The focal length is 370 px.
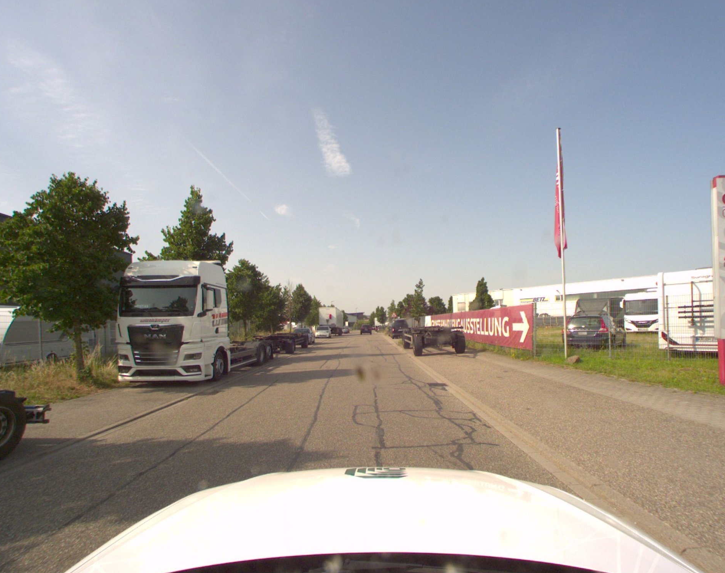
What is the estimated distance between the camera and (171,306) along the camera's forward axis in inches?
418

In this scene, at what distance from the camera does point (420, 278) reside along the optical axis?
1018 inches

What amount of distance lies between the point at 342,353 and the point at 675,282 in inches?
589

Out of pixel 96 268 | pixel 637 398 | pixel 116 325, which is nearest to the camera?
pixel 637 398

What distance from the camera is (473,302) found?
6798 centimetres

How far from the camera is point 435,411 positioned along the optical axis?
21.2ft

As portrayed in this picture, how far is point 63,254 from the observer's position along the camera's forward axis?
10.1m

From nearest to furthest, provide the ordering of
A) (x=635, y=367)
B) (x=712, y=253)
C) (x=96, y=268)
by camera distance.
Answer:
(x=712, y=253) < (x=635, y=367) < (x=96, y=268)

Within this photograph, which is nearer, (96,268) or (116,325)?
(116,325)

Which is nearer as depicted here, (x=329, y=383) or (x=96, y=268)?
(x=329, y=383)

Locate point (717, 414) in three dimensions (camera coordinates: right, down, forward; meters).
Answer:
(5.09, 1.81, 5.05)

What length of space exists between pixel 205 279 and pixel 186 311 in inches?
42.9

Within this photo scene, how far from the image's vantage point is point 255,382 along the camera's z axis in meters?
11.1

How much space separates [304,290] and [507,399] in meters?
40.1

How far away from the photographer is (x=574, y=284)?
2702 inches

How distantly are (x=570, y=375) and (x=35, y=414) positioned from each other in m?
10.8

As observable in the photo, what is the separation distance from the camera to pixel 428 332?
56.4 feet

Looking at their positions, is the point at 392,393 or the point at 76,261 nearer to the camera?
the point at 392,393

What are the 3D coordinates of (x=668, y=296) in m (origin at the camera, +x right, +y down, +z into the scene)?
(9.54, 0.34, 11.44)

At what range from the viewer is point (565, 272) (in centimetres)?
1251

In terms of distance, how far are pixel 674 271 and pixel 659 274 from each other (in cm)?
39

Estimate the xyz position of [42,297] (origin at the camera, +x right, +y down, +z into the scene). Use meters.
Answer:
(-7.70, 0.30, 9.13)

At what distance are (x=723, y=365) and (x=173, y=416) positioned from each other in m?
10.6
